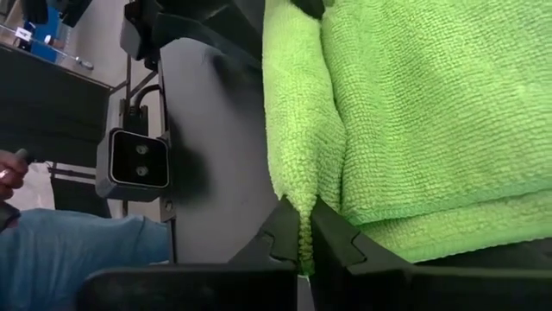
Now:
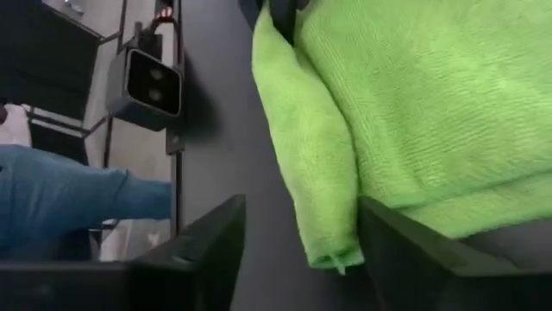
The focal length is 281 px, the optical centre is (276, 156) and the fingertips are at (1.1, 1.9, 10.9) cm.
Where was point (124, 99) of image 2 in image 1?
[110, 183]
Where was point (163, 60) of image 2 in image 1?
[149, 132]
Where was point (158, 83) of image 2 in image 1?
[144, 158]
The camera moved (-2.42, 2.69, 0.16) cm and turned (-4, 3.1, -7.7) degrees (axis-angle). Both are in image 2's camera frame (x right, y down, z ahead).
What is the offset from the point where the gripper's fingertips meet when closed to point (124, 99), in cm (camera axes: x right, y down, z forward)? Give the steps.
Match in image 1: (110, 183)
Lens distortion: small
With the camera's turn undone = (110, 183) rotated by (4, -3.1, 7.7) degrees = (88, 140)
Disparity in y = 140 - 99 = 41 px
Pixels from centre = 140 - 156 = -16 px
Depth = (focal length * move down - pixels from centre * move ahead) / disparity = (281 * 2.69 - (-16) * 0.16) / 41 = (755.89 - (-2.56)) / 41 = 758.45 / 41 = 18.5 cm
Right of the camera = (x - centre x) * depth / focal length = (124 - 276) * 18.5 / 281 = -10.0 cm
Down from the camera = (y - centre y) * depth / focal length = (99 - 156) * 18.5 / 281 = -3.8 cm
From the fingertips = (right, down, depth) - fingertips = (-10.0, -3.8, 18.5) - (1.1, 1.9, 10.9) = (-11.1, -5.7, 7.6) cm
Is that point where the fingertips would close? no
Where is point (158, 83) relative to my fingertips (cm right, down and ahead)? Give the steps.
Match in image 1: (144, 158)
Lens distortion: small
With the camera's turn undone = (144, 158) rotated by (4, -3.1, 7.7) degrees = (127, 119)
Disparity in y = 119 - 83 = 36 px
Pixels from centre = 119 - 156 = -37 px
Depth = (focal length * move down - pixels from centre * move ahead) / disparity = (281 * 2.69 - (-37) * 0.16) / 36 = (755.89 - (-5.92)) / 36 = 761.81 / 36 = 21.2 cm
Right of the camera = (x - centre x) * depth / focal length = (158 - 276) * 21.2 / 281 = -8.9 cm
Down from the camera = (y - centre y) * depth / focal length = (83 - 156) * 21.2 / 281 = -5.5 cm
From the fingertips = (right, down, depth) - fingertips = (-8.9, -5.5, 21.2) - (1.1, 1.9, 10.9) = (-10.0, -7.4, 10.3) cm
Is that point where the fingertips would close? no
